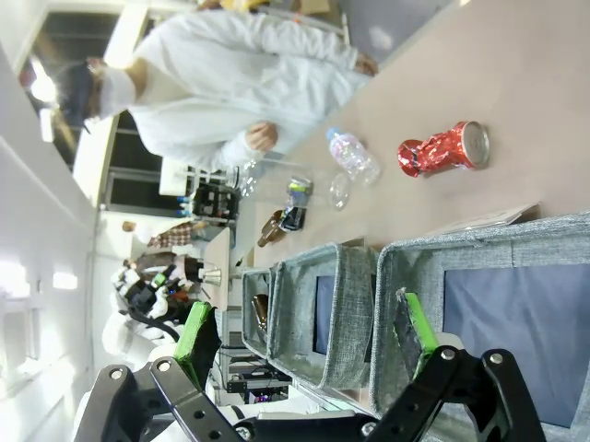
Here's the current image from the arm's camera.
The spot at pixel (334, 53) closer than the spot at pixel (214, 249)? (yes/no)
Yes.
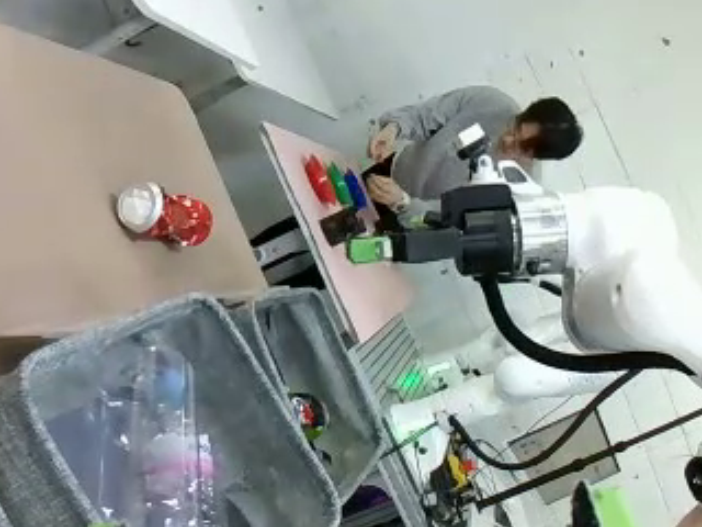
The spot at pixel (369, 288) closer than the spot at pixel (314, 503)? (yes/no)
No.
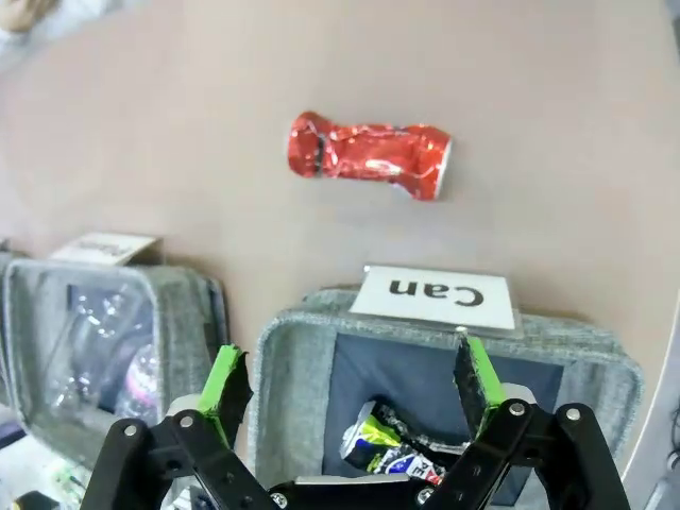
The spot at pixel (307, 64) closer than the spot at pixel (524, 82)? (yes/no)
No.
